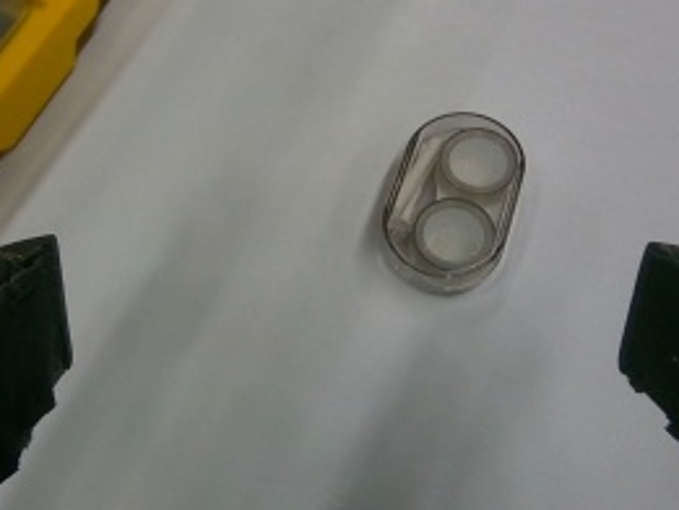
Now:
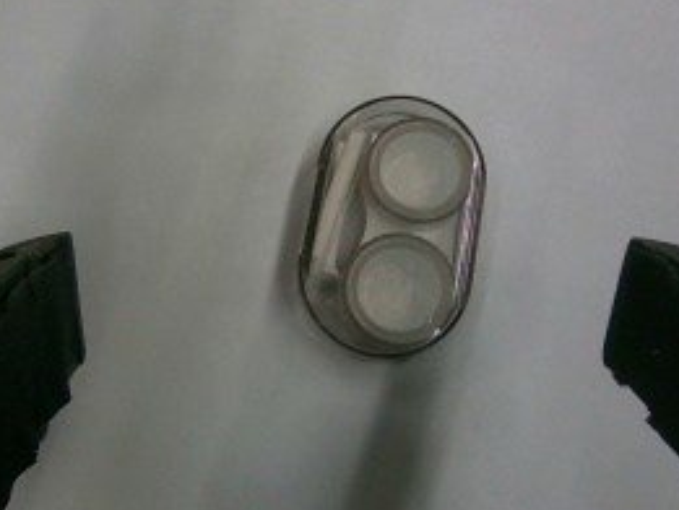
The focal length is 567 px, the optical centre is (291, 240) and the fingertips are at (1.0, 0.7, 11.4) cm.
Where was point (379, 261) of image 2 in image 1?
[442, 215]
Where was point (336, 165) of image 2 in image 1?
[418, 156]
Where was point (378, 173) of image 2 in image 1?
[447, 161]
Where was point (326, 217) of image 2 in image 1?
[407, 184]
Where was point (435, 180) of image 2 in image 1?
[488, 168]
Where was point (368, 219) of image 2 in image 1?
[437, 190]
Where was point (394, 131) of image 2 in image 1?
[461, 136]
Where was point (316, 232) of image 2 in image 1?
[399, 192]
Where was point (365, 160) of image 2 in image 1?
[439, 154]
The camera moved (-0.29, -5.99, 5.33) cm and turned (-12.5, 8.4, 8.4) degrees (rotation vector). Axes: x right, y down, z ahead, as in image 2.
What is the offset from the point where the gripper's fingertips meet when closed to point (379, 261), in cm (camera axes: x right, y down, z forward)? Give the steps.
Match in image 1: (442, 215)
Lens distortion: small
Corrected for the turn = (442, 215) rotated by (12.5, -8.4, -8.4) degrees = (345, 74)
Disparity in y = 74 - 261 = -187 px
Pixels from centre = 74 - 240 = -166 px
Depth = (focal length * move down - pixels from centre * move ahead) / disparity = (567 * (-5.99) - (-166) * 5.33) / (-187) = (-3396.33 - (-884.78)) / (-187) = -2511.55 / (-187) = 13.4 cm
Right of the camera = (x - centre x) * depth / focal length = (379 - 291) * 13.4 / 567 = 2.1 cm
Down from the camera = (y - centre y) * depth / focal length = (261 - 240) * 13.4 / 567 = 0.5 cm
Offset = (right, down, depth) - fingertips = (2.1, 0.5, 13.4) - (1.0, 0.7, 11.4) = (1.1, -0.2, 2.0) cm
Between the fingers? no
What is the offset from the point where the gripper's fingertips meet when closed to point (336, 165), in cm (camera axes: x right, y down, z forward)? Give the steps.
Match in image 1: (418, 156)
Lens distortion: small
Corrected for the turn = (418, 156) rotated by (12.5, -8.4, -8.4) degrees = (315, 14)
Disparity in y = 14 - 165 = -151 px
Pixels from centre = 14 - 240 = -226 px
Depth = (focal length * move down - pixels from centre * move ahead) / disparity = (567 * (-5.99) - (-226) * 5.33) / (-151) = (-3396.33 - (-1204.58)) / (-151) = -2191.75 / (-151) = 14.5 cm
Right of the camera = (x - centre x) * depth / focal length = (336 - 291) * 14.5 / 567 = 1.2 cm
Down from the camera = (y - centre y) * depth / focal length = (165 - 240) * 14.5 / 567 = -1.9 cm
Offset = (right, down, depth) - fingertips = (1.2, -1.9, 14.5) - (1.0, 0.7, 11.4) = (0.2, -2.6, 3.1) cm
Between the fingers? no
